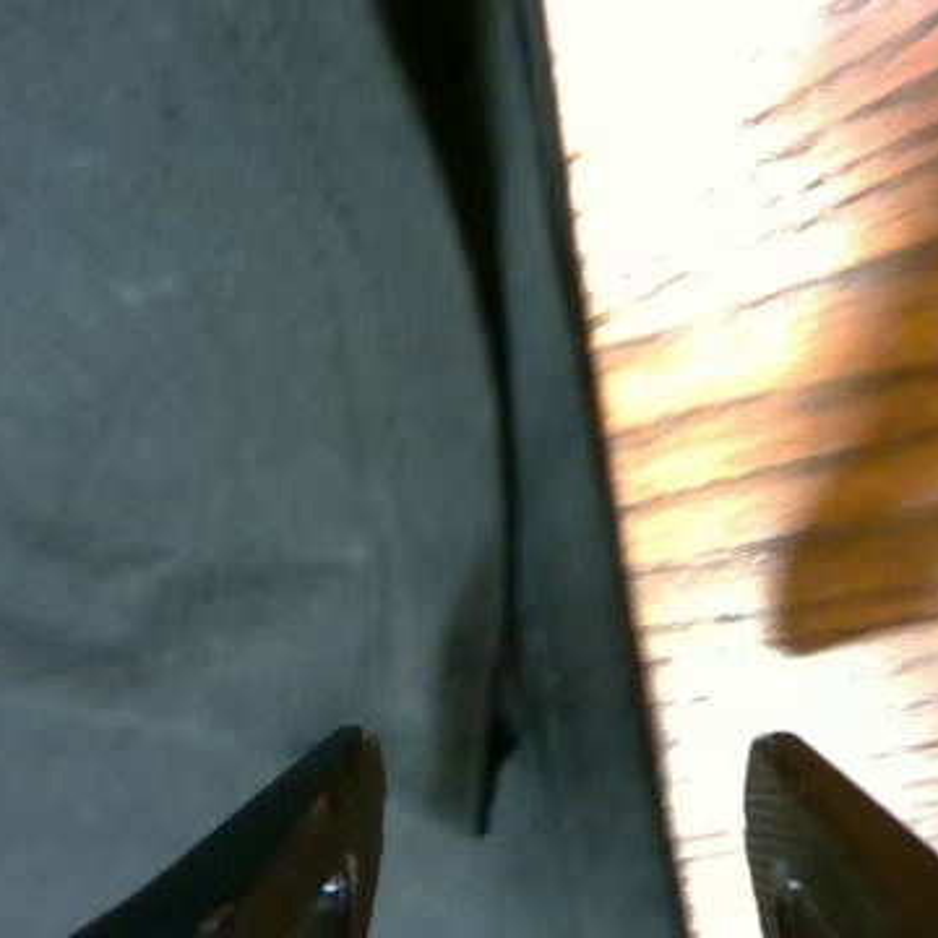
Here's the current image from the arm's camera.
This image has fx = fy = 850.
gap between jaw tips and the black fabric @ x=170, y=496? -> 7.5 cm
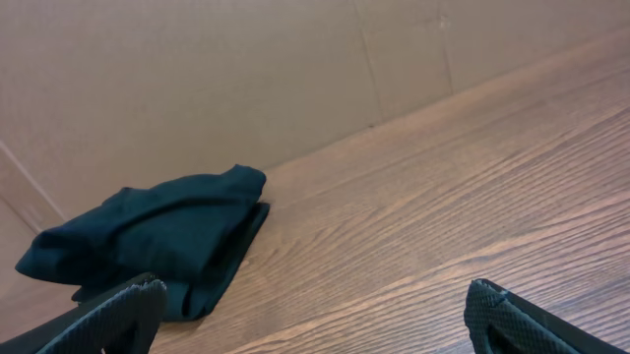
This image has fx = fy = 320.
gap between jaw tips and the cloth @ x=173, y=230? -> 30.7 cm
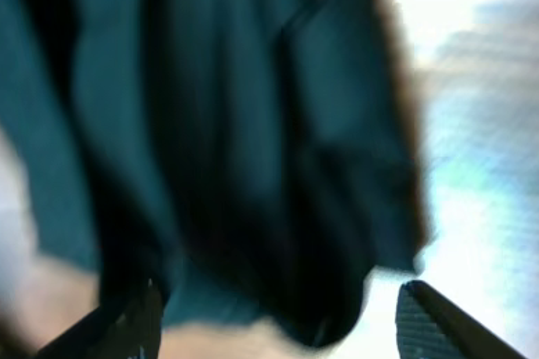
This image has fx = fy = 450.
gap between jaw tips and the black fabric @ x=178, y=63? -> 12.0 cm
